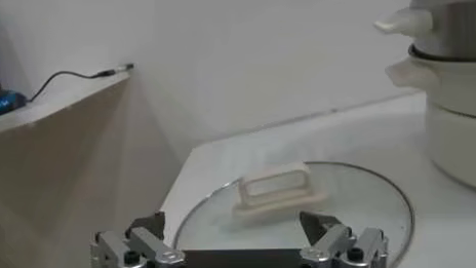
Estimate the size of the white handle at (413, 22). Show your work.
True span ≈ 5.1 cm
Endpoints: (383, 20), (432, 24)
Span in pixels = sqrt((432 - 383)^2 + (24 - 20)^2) = 49 px
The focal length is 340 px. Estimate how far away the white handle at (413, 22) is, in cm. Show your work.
Distance from the camera = focal length * true span / span in pixels = 340 * 5.1 / 49 = 35.4 cm
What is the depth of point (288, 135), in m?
0.668
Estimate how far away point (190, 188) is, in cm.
58.0
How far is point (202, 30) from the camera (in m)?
0.713
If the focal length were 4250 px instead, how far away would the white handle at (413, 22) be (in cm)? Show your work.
Distance from the camera = focal length * true span / span in pixels = 4250 * 5.1 / 49 = 442.3 cm
